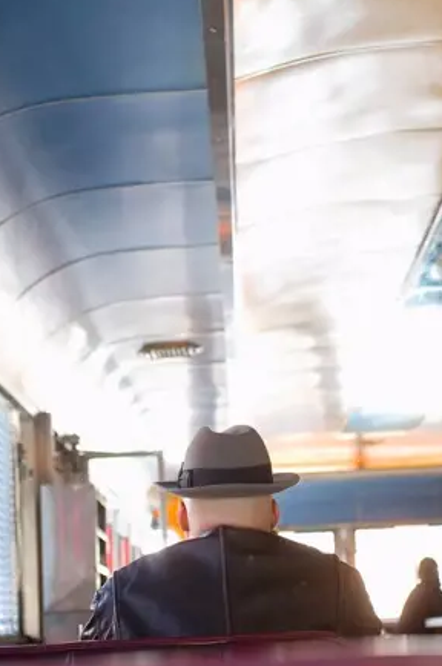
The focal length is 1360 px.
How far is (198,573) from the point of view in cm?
264

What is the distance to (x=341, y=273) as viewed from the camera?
7.12 m

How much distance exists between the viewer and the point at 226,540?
106 inches

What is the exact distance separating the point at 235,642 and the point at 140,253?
5349 millimetres

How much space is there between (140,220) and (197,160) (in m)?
0.78

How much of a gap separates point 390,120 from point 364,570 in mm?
10307

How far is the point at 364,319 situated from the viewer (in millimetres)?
8125

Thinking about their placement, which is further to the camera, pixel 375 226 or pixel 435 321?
pixel 435 321

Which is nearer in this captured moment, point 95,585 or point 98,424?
point 95,585

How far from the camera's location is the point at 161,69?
4.30 metres

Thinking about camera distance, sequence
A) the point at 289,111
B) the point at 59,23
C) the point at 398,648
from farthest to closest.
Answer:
the point at 289,111 → the point at 59,23 → the point at 398,648

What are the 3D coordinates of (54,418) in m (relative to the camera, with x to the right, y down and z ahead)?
(-1.05, 0.54, 8.53)

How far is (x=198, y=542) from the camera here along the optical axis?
2680 mm

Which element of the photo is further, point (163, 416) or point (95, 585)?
point (163, 416)

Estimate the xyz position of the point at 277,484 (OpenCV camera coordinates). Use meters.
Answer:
(0.12, 0.33, 2.97)

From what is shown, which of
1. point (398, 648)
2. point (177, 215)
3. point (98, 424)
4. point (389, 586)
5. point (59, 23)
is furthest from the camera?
point (389, 586)

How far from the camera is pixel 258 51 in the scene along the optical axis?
430cm

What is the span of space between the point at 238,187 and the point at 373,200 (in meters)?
0.69

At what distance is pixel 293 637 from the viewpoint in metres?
1.37

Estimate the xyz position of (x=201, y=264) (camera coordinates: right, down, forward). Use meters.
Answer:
(-0.09, -0.34, 6.68)

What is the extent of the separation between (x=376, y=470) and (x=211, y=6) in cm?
1105

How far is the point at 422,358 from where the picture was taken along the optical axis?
30.2ft

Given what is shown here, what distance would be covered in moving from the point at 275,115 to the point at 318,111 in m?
0.16
